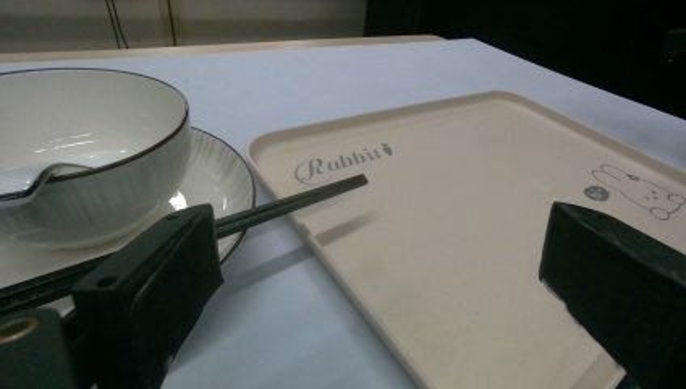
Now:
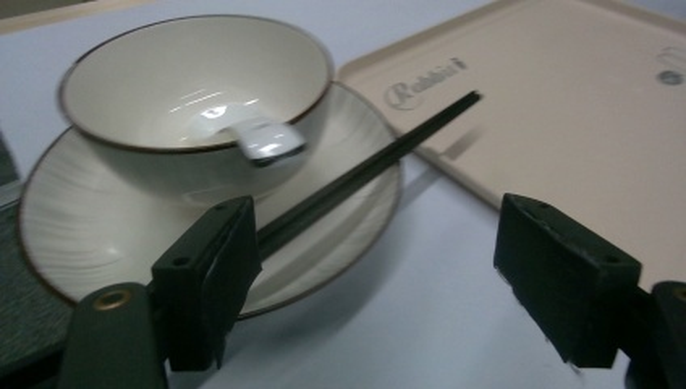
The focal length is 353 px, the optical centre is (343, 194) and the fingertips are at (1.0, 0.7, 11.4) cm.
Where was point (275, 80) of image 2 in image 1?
[148, 135]
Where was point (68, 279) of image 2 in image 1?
out of view
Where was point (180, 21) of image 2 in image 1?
[48, 71]
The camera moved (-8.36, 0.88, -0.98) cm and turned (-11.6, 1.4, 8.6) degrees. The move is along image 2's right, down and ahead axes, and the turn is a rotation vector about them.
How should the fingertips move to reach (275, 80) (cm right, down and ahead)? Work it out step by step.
In image 1: (148, 135)
Lens distortion: small
Without the rotation = (148, 135) rotated by (11.6, -1.4, -8.6) degrees = (114, 90)
Disparity in x = 114 − 275 = -161 px
Pixels from centre = 114 − 343 = -229 px
Depth = (focal length × move right − pixels from centre × move ahead) / disparity = (353 × (-8.36) − (-229) × (-0.98)) / (-161) = (-2951.08 − 224.42) / (-161) = -3175.5 / (-161) = 19.7 cm
Right of the camera = (x − centre x) × depth / focal length = (275 − 343) × 19.7 / 353 = -3.8 cm
Down from the camera = (y − centre y) × depth / focal length = (80 − 194) × 19.7 / 353 = -6.4 cm
From the fingertips = (right, down, depth) − fingertips = (-3.8, -6.4, 19.7) − (1.0, 0.7, 11.4) = (-4.8, -7.1, 8.3) cm
Between the fingers? no
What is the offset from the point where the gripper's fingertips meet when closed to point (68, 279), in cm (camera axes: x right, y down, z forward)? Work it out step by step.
In image 1: out of view, so can't triangulate
Estimated depth ≈ 14.0 cm
Right of the camera = (x − centre x) × depth / focal length = (68 − 343) × 14.0 / 353 = -10.9 cm
Down from the camera = (y − centre y) × depth / focal length = (279 − 194) × 14.0 / 353 = 3.4 cm
From the fingertips = (right, down, depth) − fingertips = (-10.9, 3.4, 14.0) − (1.0, 0.7, 11.4) = (-11.9, 2.7, 2.6) cm
Between the fingers? no
